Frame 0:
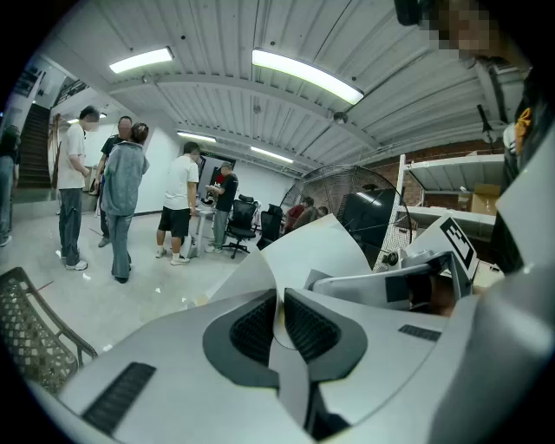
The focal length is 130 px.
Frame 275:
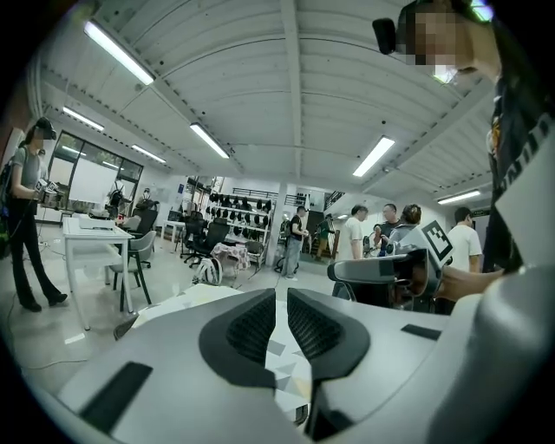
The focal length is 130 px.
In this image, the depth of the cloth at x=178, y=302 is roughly 1.5 feet.
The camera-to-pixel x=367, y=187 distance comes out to 10.7 feet.
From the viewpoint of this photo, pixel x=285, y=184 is 13.4 feet away.
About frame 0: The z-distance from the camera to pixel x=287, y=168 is 15.7 feet.
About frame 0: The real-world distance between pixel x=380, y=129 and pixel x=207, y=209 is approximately 10.8 feet.
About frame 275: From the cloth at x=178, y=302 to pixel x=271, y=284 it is 7.3 feet.
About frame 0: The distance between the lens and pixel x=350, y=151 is 9.0 feet.
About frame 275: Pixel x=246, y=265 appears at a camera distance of 7.2 feet.
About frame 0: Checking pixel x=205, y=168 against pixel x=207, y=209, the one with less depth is pixel x=207, y=209.
